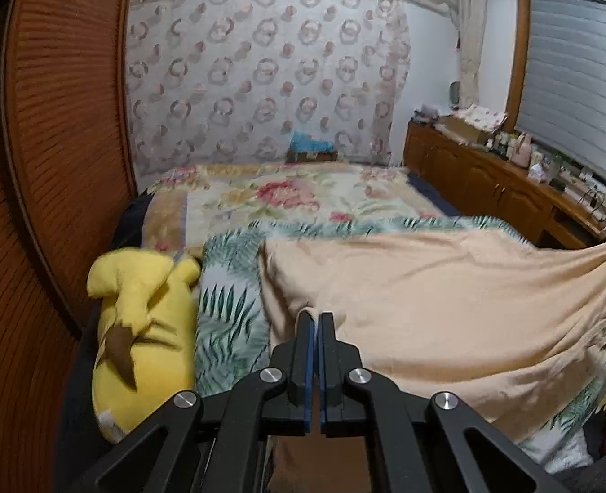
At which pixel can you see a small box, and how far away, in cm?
[311, 150], 195.0 cm

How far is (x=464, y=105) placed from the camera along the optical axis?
1.755 m

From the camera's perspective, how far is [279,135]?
1.990 meters

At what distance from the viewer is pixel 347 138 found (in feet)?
6.849

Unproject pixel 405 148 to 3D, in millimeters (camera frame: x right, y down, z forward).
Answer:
(903, -880, 2250)

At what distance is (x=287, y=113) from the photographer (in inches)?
75.16

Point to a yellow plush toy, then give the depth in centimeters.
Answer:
[144,333], 34.9 centimeters

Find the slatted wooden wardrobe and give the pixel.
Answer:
(55, 132)

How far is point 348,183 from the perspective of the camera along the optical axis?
1.355 m

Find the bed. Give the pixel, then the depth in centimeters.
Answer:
(288, 199), 115.6 centimeters

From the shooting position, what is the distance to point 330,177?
139.5 cm

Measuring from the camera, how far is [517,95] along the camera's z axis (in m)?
1.355

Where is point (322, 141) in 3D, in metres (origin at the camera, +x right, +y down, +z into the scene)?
(0.143, -0.812, 2.049)

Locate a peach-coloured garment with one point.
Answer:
(449,312)

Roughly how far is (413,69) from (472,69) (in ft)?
1.669

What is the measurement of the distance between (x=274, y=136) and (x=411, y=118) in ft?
3.897

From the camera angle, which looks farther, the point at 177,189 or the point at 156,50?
the point at 156,50

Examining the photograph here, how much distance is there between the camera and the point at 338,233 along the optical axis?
1.461ft

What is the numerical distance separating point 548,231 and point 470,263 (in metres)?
1.236

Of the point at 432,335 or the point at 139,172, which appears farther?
the point at 139,172

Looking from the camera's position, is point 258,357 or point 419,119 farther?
point 419,119

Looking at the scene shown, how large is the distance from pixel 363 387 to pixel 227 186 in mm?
1249
